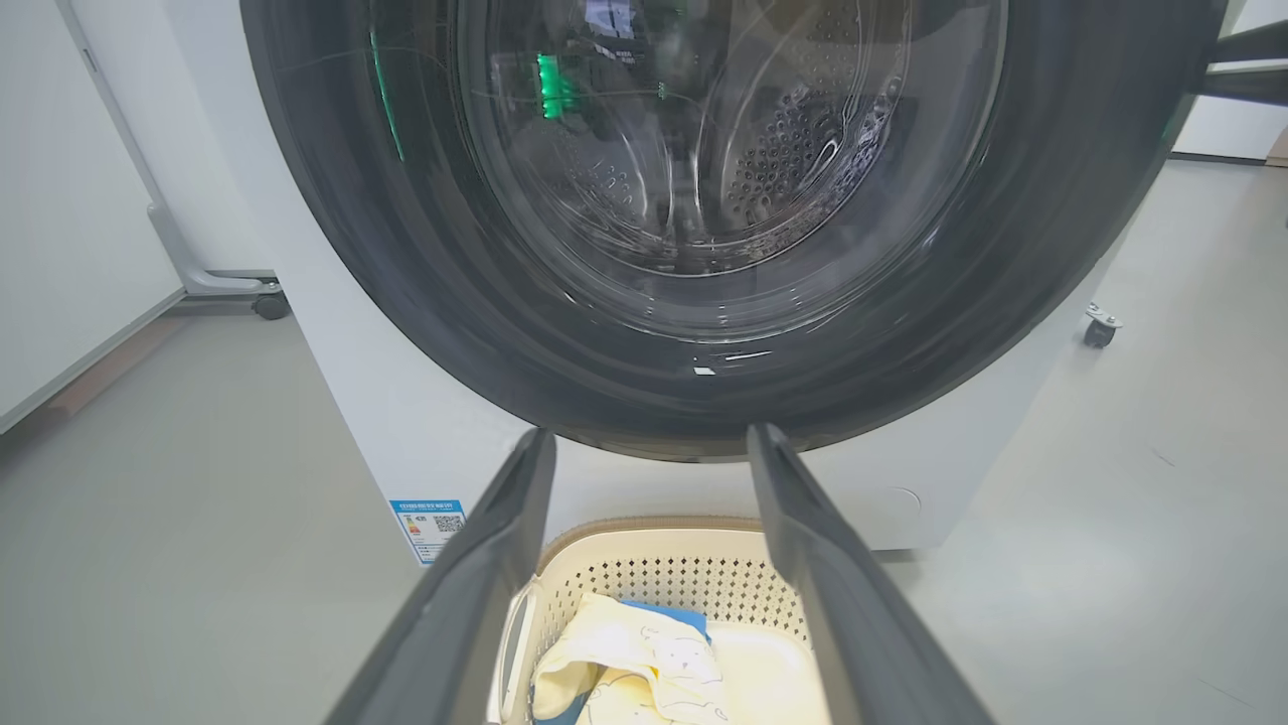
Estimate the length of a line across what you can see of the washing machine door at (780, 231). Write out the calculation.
True span ≈ 47.5 cm
Opposite edges: (323, 231), (1121, 231)
Apparent span = 1121 - 323 = 798 px
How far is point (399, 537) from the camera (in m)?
0.602
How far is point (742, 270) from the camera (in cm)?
37.6
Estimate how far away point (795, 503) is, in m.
0.084
